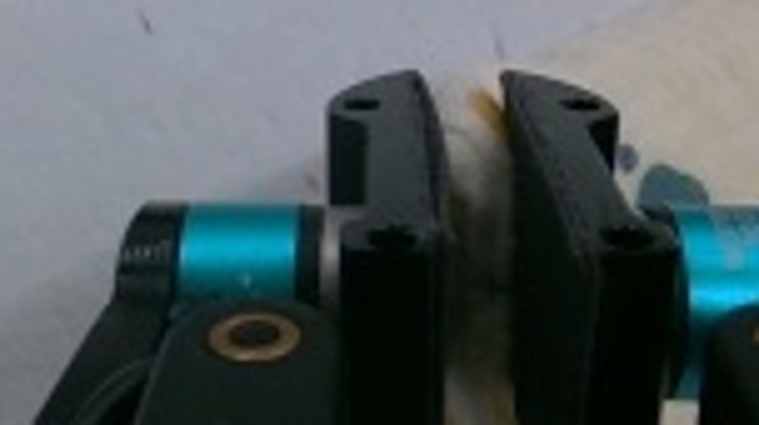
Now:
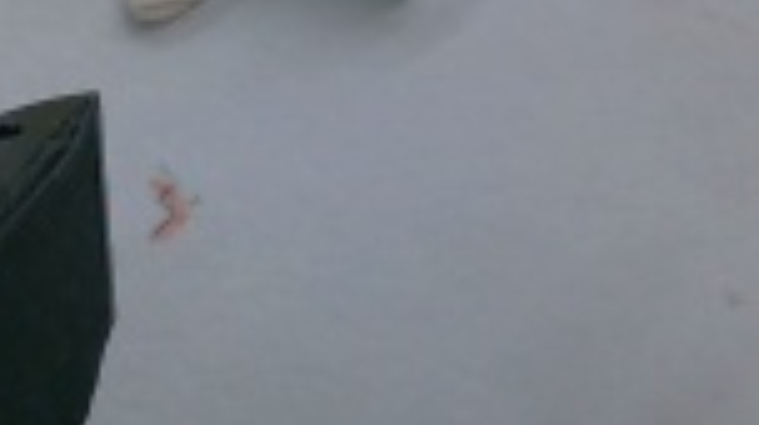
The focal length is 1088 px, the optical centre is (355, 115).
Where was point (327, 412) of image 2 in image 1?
out of view
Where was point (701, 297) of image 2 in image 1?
out of view
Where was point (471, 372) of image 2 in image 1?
out of view
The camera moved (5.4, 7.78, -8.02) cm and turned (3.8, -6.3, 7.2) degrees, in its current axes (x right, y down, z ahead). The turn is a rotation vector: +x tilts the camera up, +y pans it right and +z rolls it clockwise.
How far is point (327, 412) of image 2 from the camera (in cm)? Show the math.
Match in image 1: out of view, so can't triangulate
Estimated depth ≈ 14.9 cm
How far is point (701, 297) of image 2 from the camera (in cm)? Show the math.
Match in image 1: out of view, so can't triangulate
Estimated depth ≈ 16.6 cm
